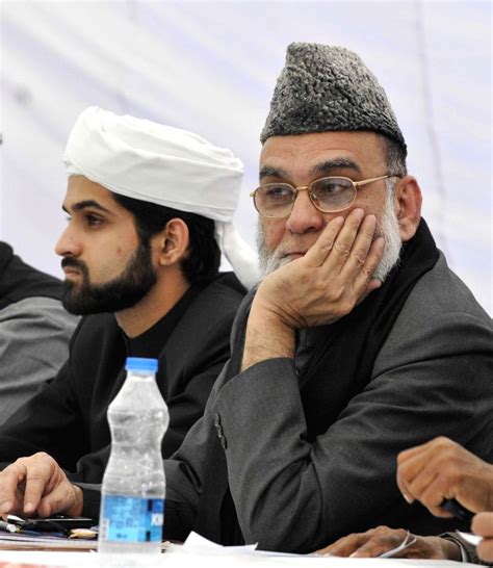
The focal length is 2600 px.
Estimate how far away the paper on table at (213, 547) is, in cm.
460.2
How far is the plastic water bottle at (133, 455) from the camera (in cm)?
435.5
